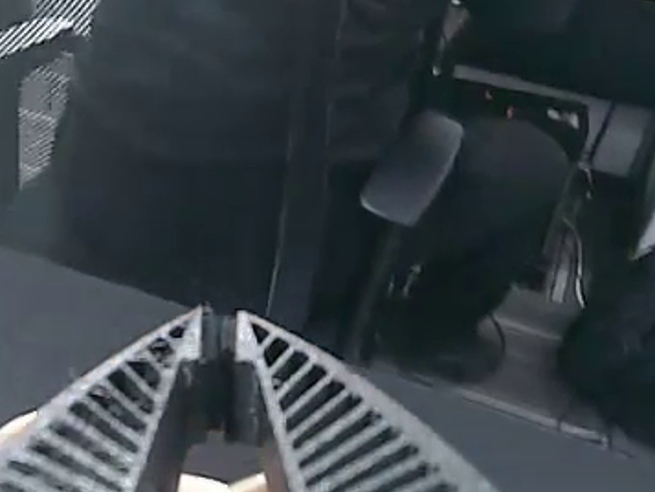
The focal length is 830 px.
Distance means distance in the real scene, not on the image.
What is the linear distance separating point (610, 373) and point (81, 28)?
40.87 inches

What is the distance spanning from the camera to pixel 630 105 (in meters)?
1.672

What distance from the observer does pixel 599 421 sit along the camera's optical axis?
4.755 ft

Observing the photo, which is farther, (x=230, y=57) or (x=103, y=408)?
(x=230, y=57)

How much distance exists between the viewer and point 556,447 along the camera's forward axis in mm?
460

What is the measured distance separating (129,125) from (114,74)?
48mm

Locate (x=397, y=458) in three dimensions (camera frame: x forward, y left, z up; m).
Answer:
(0.099, -0.008, -0.024)

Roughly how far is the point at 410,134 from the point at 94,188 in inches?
12.74

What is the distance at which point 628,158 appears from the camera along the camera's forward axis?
1.740 metres

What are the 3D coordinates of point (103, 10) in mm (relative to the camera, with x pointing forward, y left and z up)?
(650, 180, 189)

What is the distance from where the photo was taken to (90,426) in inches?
4.00

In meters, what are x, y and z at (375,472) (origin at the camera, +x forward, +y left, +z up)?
(0.097, -0.005, -0.026)

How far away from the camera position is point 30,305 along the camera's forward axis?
49.2cm

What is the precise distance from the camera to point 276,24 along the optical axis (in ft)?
2.035

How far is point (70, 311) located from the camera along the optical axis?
49.2cm

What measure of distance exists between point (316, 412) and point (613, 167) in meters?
1.767

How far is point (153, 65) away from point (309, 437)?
599 millimetres

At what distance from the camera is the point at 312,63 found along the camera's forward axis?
0.641 metres

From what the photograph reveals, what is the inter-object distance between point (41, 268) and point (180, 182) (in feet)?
0.786
